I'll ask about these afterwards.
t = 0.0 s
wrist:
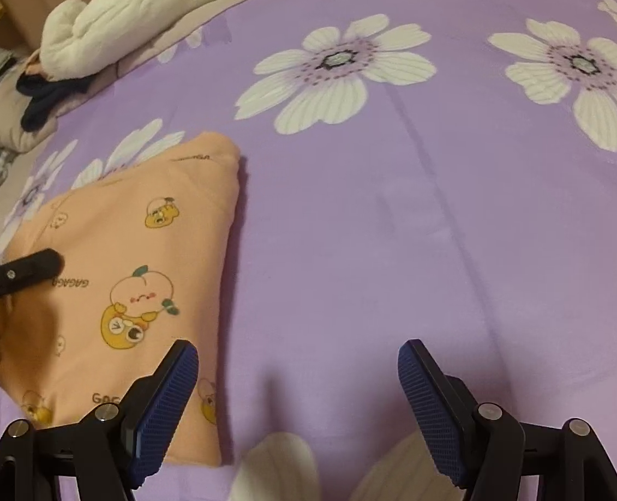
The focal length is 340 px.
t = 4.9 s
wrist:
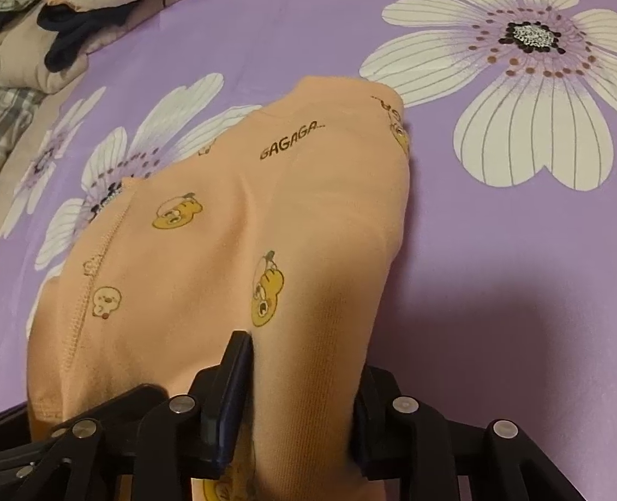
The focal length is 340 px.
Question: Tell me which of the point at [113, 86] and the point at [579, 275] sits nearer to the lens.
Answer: the point at [579, 275]

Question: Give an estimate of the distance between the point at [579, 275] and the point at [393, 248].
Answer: 0.08 metres

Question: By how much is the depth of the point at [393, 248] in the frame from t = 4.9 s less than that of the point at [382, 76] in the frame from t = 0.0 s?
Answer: 0.19 metres

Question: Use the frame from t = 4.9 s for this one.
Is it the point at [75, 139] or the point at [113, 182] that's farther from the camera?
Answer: the point at [75, 139]

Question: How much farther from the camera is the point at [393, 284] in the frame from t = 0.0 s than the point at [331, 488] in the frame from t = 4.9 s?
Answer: 0.11 metres

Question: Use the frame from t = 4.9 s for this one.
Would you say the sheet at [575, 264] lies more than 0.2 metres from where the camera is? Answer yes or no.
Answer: no

